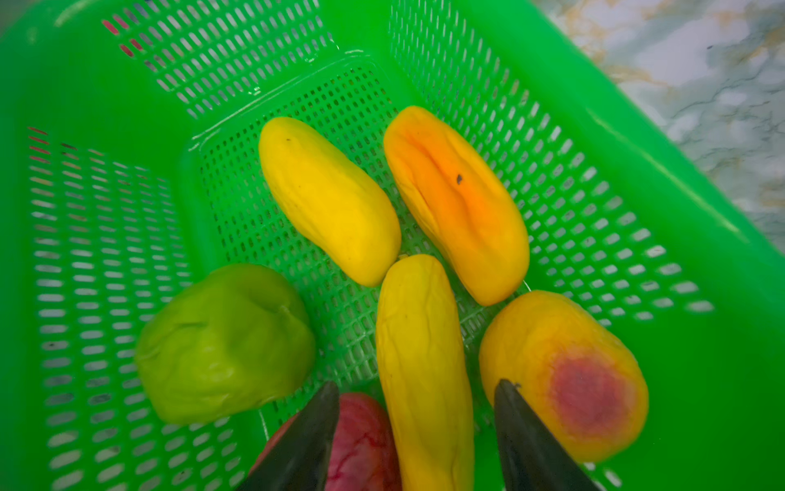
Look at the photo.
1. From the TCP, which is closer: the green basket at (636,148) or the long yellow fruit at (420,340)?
The long yellow fruit.
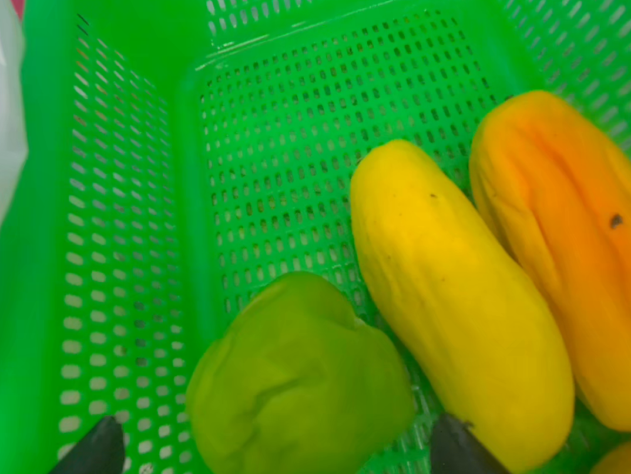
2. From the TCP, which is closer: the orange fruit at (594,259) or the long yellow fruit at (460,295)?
The long yellow fruit.
